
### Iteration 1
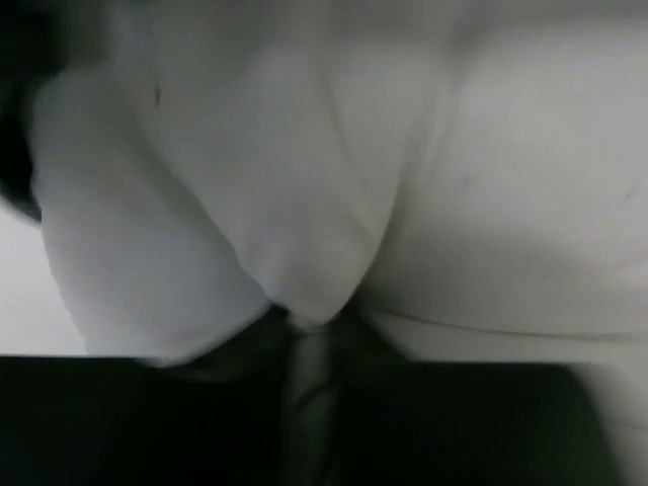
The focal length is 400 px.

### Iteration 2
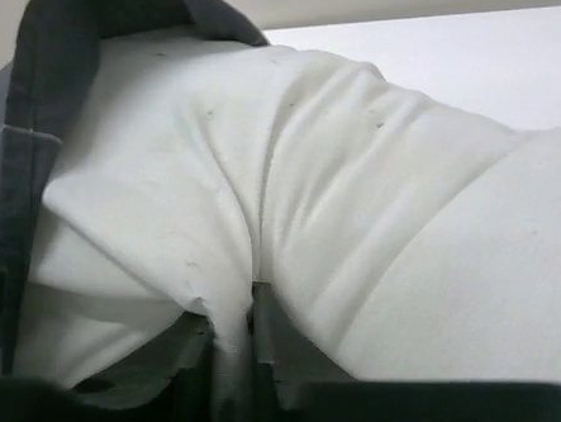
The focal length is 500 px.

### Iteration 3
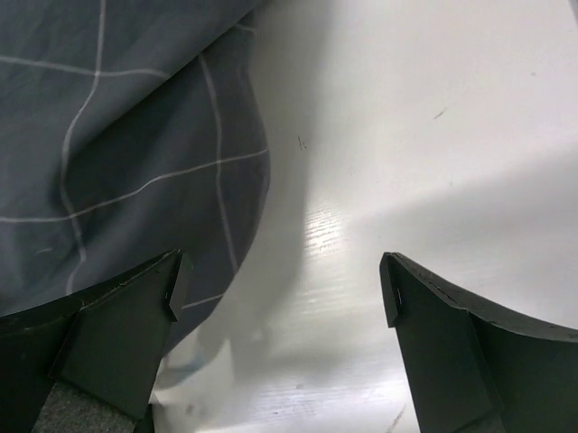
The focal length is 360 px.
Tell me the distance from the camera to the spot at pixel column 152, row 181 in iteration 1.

0.167 m

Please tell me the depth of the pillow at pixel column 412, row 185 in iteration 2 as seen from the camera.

0.156 m

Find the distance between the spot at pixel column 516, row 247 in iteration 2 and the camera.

0.142 m

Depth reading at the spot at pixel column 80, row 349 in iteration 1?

0.258 m

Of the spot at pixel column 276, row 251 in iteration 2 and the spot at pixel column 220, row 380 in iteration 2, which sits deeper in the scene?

the spot at pixel column 276, row 251 in iteration 2

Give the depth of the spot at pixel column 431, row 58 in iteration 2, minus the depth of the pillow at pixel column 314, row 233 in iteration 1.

0.339 m

